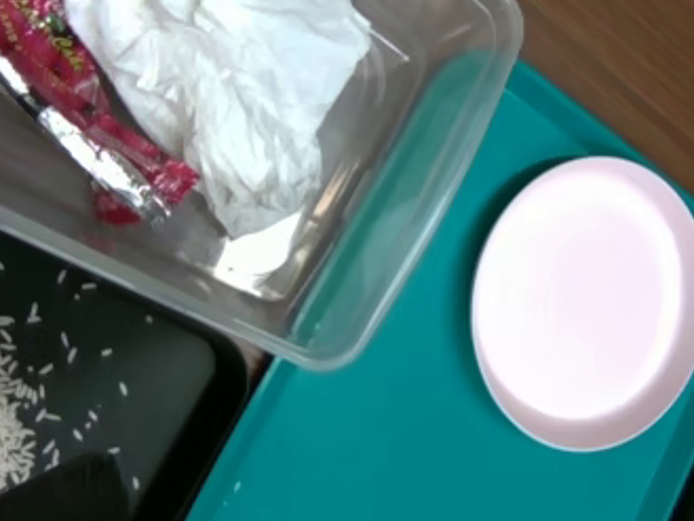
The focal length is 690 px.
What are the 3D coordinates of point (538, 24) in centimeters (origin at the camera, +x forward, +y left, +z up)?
(41.4, -12.1, 14.9)

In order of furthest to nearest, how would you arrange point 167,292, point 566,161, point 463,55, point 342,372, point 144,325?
1. point 566,161
2. point 342,372
3. point 144,325
4. point 463,55
5. point 167,292

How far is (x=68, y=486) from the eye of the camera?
89 millimetres

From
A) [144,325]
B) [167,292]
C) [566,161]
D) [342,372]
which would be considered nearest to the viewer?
[167,292]

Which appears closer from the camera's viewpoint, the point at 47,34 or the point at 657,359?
the point at 47,34

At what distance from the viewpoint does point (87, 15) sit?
0.306 meters

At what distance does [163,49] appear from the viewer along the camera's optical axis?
0.314 m

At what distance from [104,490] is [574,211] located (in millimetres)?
371

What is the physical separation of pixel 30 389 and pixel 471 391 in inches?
9.21

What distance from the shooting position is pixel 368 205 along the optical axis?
371mm

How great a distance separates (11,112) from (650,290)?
38.1 centimetres

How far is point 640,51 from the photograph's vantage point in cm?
43.8

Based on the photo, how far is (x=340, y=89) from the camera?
14.17 inches

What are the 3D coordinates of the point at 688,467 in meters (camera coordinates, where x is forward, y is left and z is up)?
(0.456, -0.242, -0.148)

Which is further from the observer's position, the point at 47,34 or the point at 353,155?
the point at 353,155

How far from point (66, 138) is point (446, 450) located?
0.870 feet

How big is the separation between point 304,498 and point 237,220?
16.2 cm

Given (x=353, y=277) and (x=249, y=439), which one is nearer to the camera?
(x=353, y=277)

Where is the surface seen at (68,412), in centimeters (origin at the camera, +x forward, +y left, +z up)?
(35.3, 13.1, -7.3)

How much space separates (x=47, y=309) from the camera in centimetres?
34.7

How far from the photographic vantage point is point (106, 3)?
30.5 centimetres

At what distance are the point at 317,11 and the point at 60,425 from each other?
236 millimetres

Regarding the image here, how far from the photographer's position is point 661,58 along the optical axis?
44.2 cm
